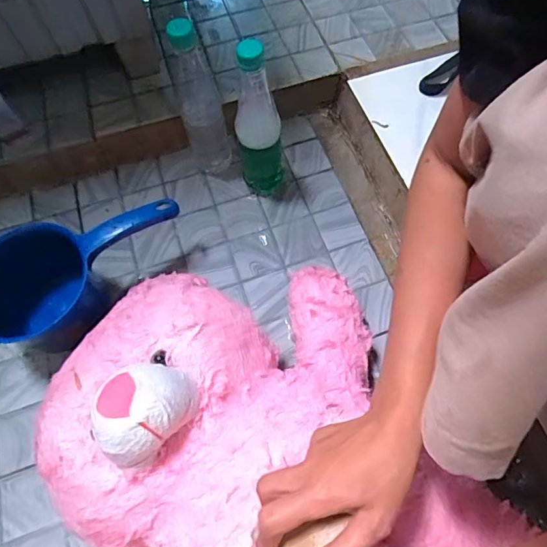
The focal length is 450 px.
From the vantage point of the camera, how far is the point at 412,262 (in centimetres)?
38.0

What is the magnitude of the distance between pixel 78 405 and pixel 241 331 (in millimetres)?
175

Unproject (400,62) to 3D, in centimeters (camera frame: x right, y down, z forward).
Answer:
(20.9, -34.6, 69.0)

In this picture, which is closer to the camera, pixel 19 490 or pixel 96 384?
pixel 96 384

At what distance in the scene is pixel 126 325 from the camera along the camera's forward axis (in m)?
0.495

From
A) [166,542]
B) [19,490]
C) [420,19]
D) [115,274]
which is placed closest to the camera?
[166,542]

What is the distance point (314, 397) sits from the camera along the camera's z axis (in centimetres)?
48.0

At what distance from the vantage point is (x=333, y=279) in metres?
0.576

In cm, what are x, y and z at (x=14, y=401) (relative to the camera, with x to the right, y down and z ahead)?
(-32.3, 15.5, 59.8)

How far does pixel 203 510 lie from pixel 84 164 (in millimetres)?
519

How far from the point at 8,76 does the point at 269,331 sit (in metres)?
0.522

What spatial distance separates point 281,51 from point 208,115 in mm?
216

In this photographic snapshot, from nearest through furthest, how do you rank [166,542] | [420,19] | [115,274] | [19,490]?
1. [166,542]
2. [19,490]
3. [115,274]
4. [420,19]

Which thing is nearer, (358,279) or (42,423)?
(42,423)

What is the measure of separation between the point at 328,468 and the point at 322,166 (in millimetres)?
482

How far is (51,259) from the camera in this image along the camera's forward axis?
58.7 cm

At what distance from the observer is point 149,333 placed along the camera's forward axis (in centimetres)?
48.6

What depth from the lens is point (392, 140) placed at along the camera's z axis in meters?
0.640

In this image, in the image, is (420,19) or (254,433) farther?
(420,19)

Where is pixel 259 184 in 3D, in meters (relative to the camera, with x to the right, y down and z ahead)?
(-0.021, -0.140, 0.683)

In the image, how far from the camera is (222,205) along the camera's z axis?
68.7 centimetres

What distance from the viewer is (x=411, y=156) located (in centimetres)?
63.2

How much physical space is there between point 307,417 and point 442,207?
0.801 feet
